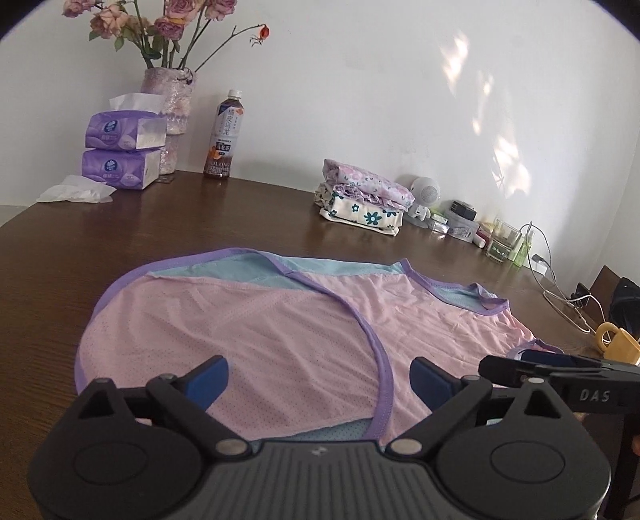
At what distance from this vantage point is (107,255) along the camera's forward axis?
0.259 meters

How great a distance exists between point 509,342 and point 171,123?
2.339 feet

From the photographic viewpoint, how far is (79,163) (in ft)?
1.752

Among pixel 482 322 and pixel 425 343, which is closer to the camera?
pixel 425 343

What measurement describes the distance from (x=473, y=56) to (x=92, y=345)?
3.317 feet

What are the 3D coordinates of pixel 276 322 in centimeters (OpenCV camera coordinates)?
(-3.7, 2.8, 25.1)

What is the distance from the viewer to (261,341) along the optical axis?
0.743 ft

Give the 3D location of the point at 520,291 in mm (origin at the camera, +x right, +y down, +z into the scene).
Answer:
(455, 5, 564)

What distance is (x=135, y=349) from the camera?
0.577ft

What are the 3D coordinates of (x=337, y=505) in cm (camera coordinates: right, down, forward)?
(0.3, 3.8, 4.2)

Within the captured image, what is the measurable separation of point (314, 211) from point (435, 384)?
50.7 centimetres

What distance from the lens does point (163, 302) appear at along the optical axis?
0.738 feet

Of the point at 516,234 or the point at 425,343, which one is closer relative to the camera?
the point at 425,343

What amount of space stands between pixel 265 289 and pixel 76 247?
0.232 metres

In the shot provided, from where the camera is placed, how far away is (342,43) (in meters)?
0.534

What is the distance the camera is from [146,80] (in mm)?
422

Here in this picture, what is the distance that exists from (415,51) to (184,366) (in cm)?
84.0

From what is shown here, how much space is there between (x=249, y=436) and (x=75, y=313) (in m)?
0.175

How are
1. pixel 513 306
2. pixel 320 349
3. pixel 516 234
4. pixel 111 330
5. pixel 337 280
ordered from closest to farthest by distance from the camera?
pixel 111 330
pixel 320 349
pixel 337 280
pixel 513 306
pixel 516 234

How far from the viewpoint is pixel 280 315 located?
25.9 centimetres

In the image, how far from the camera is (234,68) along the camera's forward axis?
20.85 inches

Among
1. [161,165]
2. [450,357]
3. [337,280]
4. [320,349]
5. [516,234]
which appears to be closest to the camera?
[320,349]

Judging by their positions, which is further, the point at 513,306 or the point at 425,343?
the point at 513,306
